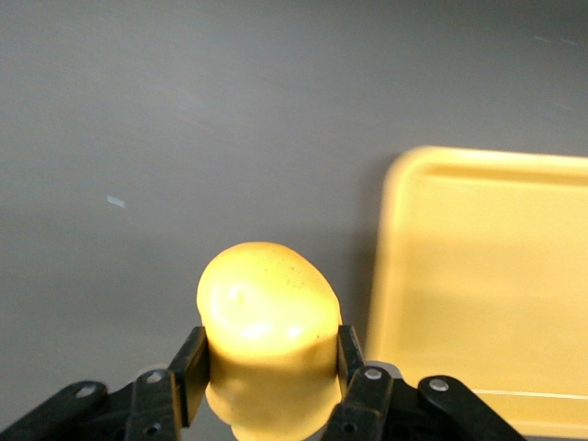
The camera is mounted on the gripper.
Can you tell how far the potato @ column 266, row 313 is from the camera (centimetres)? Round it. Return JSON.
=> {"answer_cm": 14}
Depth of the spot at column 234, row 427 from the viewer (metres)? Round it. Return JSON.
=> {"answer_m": 0.15}
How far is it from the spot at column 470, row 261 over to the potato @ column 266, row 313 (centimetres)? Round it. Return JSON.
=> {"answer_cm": 25}
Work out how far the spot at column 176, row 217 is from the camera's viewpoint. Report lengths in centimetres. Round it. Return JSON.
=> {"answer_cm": 32}
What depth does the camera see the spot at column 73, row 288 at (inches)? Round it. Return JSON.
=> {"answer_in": 13}
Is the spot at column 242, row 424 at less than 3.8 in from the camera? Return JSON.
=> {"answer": false}
